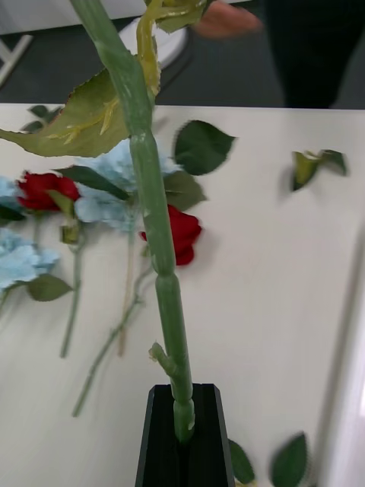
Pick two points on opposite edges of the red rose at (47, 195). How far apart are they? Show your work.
Real size ≈ 6.5 cm
Edge pixels: (47, 210), (49, 174)
Size in pixels = √((49 − 47)² + (210 − 174)²) = 36 px
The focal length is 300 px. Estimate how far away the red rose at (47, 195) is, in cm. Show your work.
Distance = focal length × real size ÷ size in pixels = 300 × 6.5 ÷ 36 = 54.2 cm
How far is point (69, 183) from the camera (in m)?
0.494
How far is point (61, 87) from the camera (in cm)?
210.4
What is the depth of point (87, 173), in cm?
41.5
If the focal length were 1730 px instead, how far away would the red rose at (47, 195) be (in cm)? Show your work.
Distance = focal length × real size ÷ size in pixels = 1730 × 6.5 ÷ 36 = 312.4 cm
